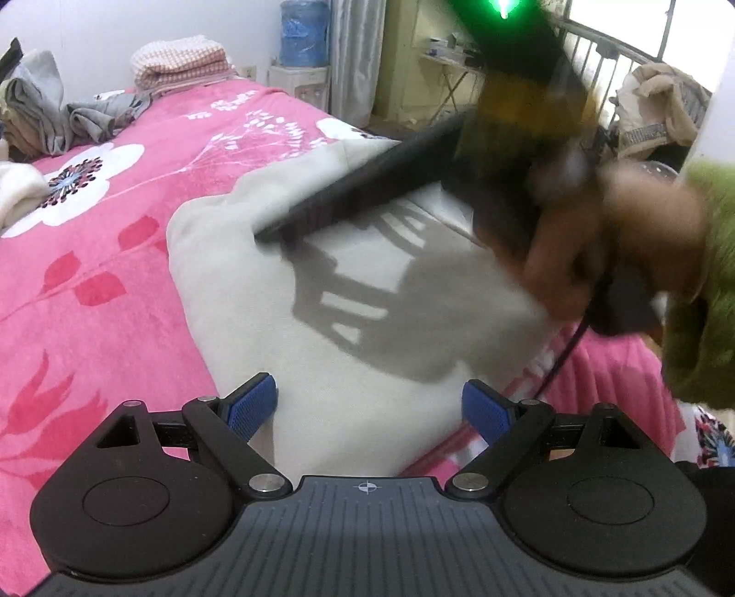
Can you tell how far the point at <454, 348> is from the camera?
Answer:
17.5 cm
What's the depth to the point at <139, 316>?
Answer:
21.4 cm
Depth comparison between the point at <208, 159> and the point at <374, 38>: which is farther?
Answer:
the point at <374, 38>
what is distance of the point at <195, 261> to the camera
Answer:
19.4 cm
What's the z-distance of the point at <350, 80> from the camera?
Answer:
150.0 cm
